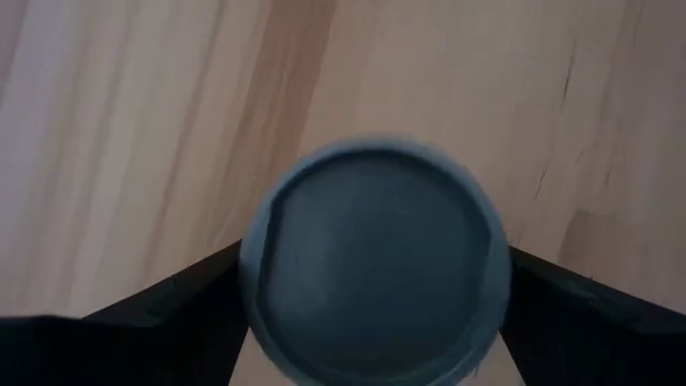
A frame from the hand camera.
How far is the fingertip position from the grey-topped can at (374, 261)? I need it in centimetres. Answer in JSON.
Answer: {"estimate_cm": 2.4}
